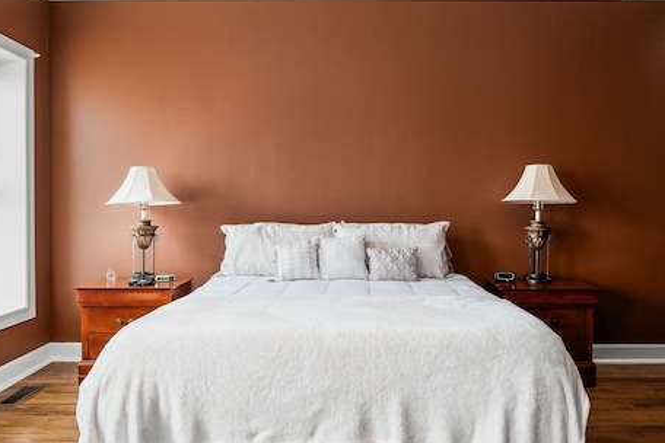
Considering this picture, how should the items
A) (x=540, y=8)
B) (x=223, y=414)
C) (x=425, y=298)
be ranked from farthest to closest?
(x=540, y=8) > (x=425, y=298) > (x=223, y=414)

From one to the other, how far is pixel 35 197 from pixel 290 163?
6.40 feet

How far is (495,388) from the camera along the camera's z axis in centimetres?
211

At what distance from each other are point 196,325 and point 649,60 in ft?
13.0

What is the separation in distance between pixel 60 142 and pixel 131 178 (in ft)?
3.03

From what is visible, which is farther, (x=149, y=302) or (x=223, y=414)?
(x=149, y=302)

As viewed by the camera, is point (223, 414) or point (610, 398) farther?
point (610, 398)

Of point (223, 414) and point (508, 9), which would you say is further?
point (508, 9)

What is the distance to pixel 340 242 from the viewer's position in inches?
146

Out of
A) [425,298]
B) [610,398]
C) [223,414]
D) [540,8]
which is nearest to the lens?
[223,414]

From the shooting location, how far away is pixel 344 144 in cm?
424

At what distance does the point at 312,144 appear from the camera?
4.25 meters

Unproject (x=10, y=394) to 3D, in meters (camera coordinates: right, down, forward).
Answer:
(-2.09, 1.12, 3.60)

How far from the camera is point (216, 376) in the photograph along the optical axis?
7.09ft

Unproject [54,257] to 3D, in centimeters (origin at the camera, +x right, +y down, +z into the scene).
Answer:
(-222, 28, 436)

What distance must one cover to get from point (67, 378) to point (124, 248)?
3.32 feet

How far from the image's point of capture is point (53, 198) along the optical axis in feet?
14.2

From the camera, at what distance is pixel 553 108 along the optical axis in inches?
165

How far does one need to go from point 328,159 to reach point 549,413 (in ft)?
8.64

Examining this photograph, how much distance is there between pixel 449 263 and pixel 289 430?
7.19 ft

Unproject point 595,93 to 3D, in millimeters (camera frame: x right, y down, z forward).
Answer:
(2074, -1006, 4171)

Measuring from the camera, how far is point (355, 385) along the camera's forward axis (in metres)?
2.14

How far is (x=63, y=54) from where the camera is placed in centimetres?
427
